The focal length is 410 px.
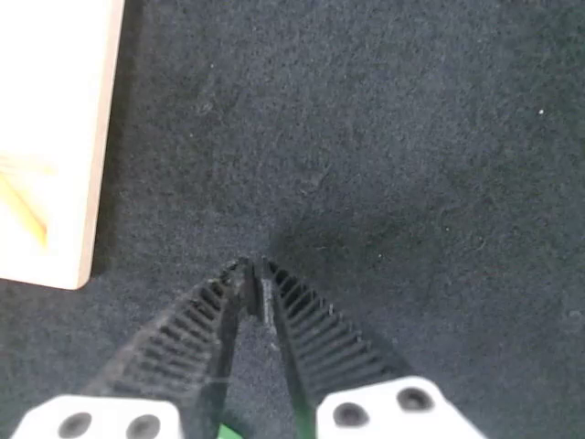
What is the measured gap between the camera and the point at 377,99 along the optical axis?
5.02 inches

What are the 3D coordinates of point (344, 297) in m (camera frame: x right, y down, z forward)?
(0.019, 0.028, 0.138)

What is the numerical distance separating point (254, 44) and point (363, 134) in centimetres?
4.3

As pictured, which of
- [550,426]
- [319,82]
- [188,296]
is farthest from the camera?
[550,426]

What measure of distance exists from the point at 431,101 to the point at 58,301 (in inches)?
5.34

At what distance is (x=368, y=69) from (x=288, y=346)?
8.4 centimetres

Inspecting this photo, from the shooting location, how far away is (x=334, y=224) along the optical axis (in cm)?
13.4

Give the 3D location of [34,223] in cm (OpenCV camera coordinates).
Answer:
(-7.9, 0.3, 13.0)

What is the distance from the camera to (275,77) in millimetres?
126

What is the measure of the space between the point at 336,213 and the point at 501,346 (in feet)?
0.239

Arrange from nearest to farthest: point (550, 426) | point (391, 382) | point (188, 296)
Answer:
point (391, 382)
point (188, 296)
point (550, 426)

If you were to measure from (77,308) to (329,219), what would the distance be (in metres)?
0.088

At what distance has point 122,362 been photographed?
8.6 cm

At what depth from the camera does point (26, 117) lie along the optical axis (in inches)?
4.98

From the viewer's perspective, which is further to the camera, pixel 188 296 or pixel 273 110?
pixel 273 110

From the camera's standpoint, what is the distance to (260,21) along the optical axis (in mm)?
124

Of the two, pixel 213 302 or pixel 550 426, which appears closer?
pixel 213 302

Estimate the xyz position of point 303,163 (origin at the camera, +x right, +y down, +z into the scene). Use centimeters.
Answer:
(0.5, -1.6, 13.1)

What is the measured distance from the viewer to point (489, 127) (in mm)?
130

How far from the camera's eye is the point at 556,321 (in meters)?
0.140

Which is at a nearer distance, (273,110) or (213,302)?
(213,302)

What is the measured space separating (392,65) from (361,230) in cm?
5.2

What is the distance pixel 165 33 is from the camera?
12.4cm
